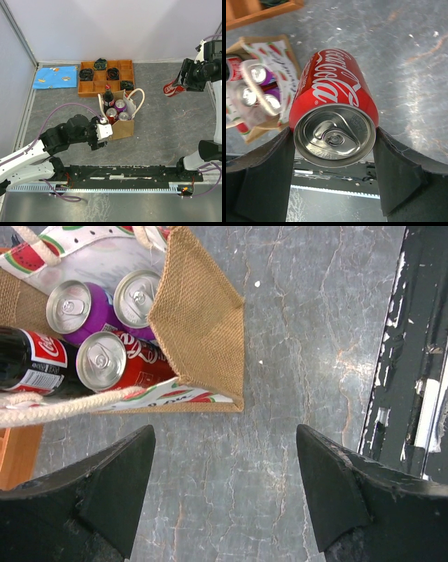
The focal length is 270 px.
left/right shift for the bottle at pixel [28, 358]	0.16 m to the left
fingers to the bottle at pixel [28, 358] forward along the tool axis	0.09 m
